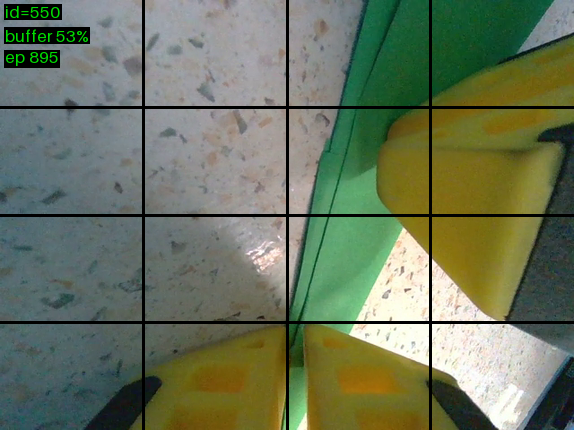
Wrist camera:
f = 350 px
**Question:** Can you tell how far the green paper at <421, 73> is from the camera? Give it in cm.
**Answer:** 9.4

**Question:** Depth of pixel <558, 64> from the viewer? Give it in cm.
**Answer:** 7.4

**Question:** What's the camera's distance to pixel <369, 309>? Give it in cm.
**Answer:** 11.3

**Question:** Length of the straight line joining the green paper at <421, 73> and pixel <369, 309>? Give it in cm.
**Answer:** 7.2

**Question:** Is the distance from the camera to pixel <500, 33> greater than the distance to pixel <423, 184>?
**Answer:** yes

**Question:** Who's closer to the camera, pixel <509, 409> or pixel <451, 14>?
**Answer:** pixel <451, 14>

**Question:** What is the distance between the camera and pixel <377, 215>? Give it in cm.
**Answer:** 10.0

